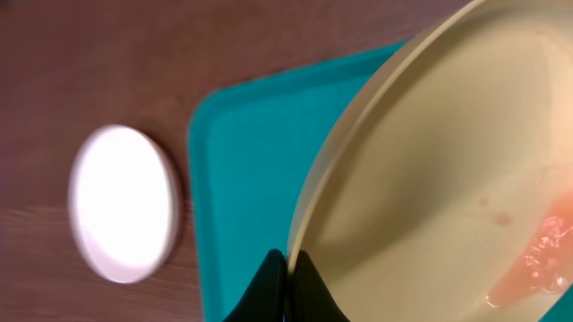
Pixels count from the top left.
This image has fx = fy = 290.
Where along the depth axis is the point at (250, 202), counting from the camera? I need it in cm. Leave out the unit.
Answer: 29.3
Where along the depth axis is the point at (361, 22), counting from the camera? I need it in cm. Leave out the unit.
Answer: 24.9
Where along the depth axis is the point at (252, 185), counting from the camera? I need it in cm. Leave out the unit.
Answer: 29.2
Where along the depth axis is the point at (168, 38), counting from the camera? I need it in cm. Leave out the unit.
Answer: 34.8
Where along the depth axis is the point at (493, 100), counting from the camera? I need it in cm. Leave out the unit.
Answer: 9.7
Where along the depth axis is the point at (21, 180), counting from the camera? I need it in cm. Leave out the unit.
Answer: 50.1
